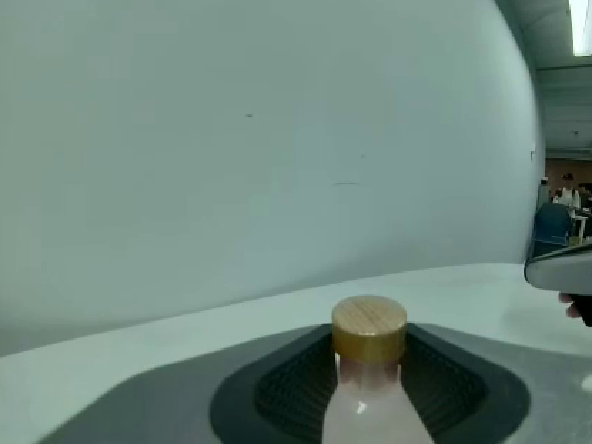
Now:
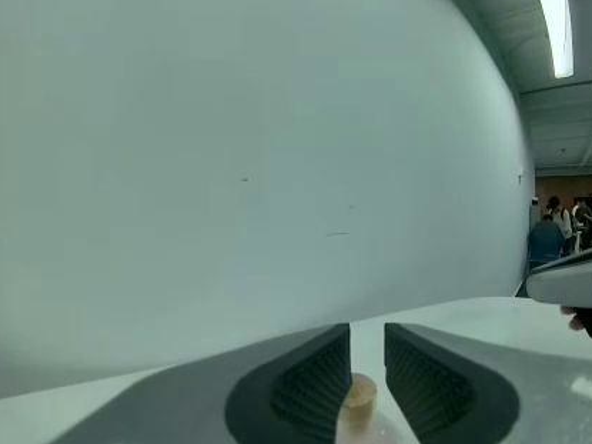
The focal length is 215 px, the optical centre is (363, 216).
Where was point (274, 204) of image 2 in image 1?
[285, 144]
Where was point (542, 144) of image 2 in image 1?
[555, 125]
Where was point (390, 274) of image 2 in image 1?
[401, 232]
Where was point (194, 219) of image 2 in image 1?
[199, 153]
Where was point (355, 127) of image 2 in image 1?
[372, 74]
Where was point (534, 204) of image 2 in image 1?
[543, 184]
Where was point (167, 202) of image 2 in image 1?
[170, 134]
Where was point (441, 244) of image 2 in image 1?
[452, 208]
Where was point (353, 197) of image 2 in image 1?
[367, 146]
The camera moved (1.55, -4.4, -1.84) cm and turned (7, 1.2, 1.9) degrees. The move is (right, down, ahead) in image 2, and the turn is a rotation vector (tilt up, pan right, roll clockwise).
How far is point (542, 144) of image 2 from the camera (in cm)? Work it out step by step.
Same point in image 1: (555, 125)
Lens distortion: too large to triangulate
Depth by eye: about 346.0 cm
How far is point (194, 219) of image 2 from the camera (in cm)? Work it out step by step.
Same point in image 1: (199, 153)
Lens distortion: too large to triangulate
Depth by eye: about 23.2 cm
